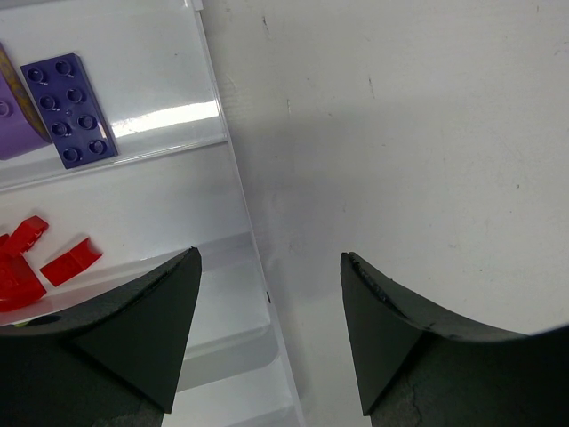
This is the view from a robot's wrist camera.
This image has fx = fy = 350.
Hit the purple plate seen at column 69, row 109 from its right side, as seen in the image: would it move toward the picture's middle? no
If the purple plate seen at column 69, row 109 must end up exactly halfway across the photo, which way does it travel, right or left? right
